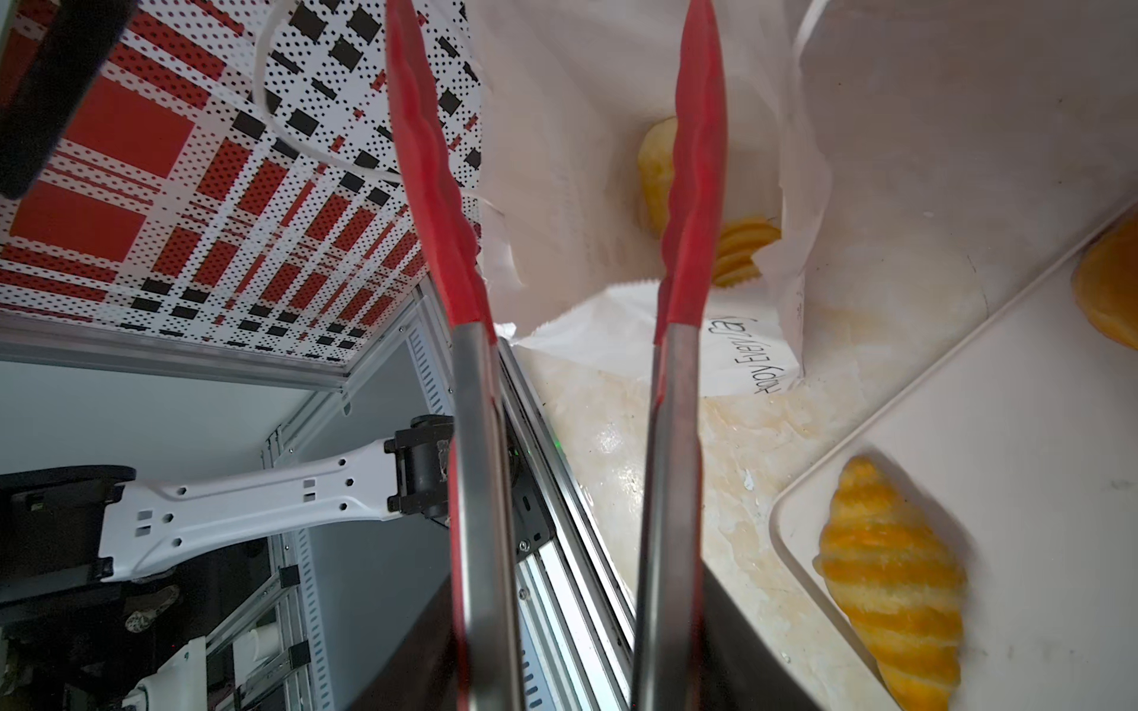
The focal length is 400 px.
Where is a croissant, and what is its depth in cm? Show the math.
Position in the image: (893, 579)
Edge pixels: (847, 616), (952, 552)
Span in pixels = √((952 - 847)² + (616 - 552)²) = 123 px
True span ≈ 7.6 cm
Depth = focal length · true span / span in pixels = 400 · 7.6 / 123 = 24.7 cm
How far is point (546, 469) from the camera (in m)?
0.460
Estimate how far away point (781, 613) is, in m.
0.320
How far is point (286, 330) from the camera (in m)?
0.584
